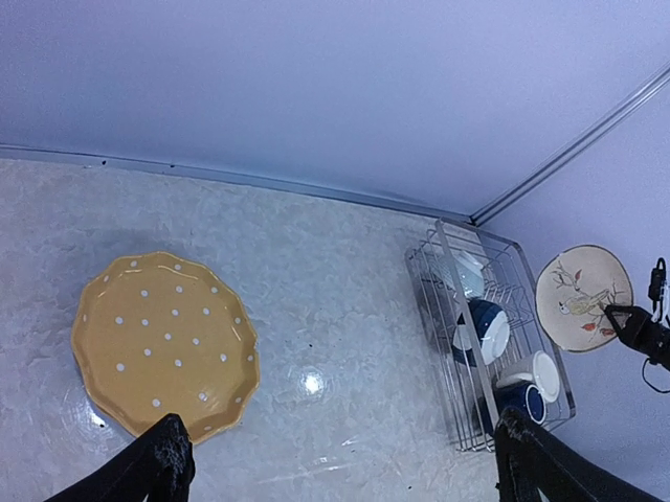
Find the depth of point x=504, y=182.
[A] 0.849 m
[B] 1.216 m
A
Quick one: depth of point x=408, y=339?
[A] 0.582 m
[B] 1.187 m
A
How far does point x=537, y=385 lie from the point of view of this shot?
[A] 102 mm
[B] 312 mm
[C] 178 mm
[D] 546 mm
D
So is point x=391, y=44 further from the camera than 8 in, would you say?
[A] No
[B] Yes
B
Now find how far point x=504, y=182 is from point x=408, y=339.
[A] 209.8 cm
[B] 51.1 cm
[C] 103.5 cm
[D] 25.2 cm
B
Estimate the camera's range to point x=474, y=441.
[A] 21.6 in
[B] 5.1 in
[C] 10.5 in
A
